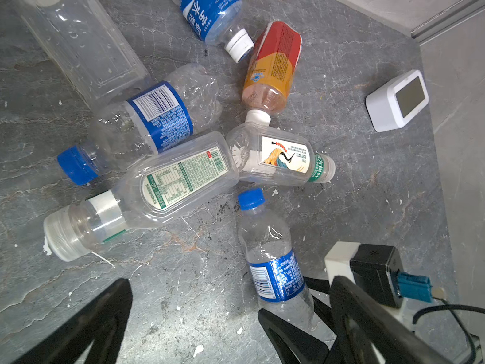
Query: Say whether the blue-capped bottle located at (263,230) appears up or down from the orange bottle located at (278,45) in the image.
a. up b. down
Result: b
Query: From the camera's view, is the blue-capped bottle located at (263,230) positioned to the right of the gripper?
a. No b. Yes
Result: b
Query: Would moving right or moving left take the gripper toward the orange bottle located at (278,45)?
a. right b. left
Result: a
